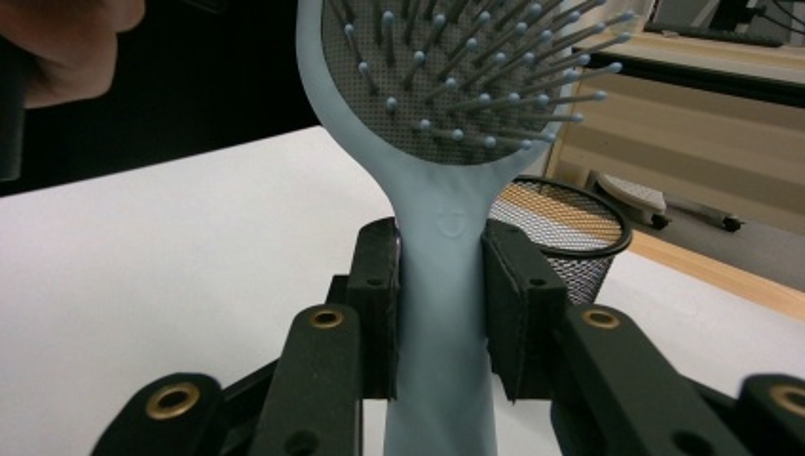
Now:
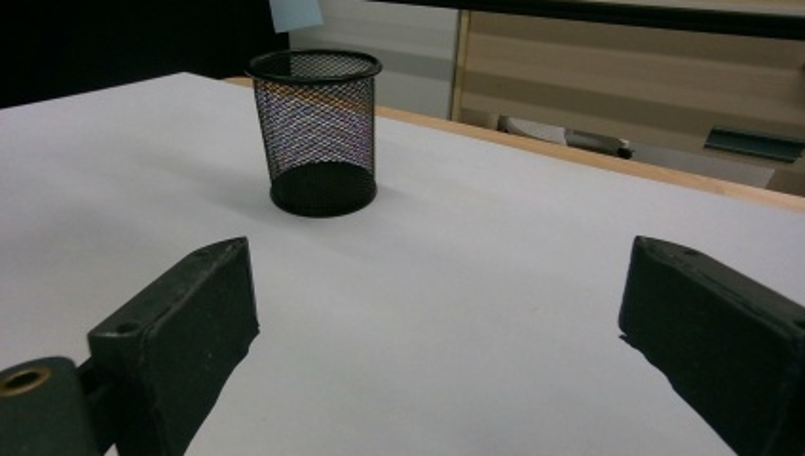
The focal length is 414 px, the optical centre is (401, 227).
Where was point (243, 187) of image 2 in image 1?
hidden
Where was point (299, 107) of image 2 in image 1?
hidden
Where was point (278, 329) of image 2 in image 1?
out of view
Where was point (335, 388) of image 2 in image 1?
out of view
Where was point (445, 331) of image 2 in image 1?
out of view
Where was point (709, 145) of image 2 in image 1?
out of view
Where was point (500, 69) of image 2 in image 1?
[608, 127]
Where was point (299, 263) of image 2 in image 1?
out of view
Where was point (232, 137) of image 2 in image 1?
hidden
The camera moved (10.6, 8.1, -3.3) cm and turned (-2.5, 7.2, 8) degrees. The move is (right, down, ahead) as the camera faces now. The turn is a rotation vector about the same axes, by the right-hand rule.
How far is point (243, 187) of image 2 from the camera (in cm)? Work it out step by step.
In image 1: hidden, so can't triangulate
Depth: about 33.0 cm
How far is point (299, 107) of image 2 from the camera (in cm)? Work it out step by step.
In image 1: hidden, so can't triangulate
Depth: about 25.3 cm
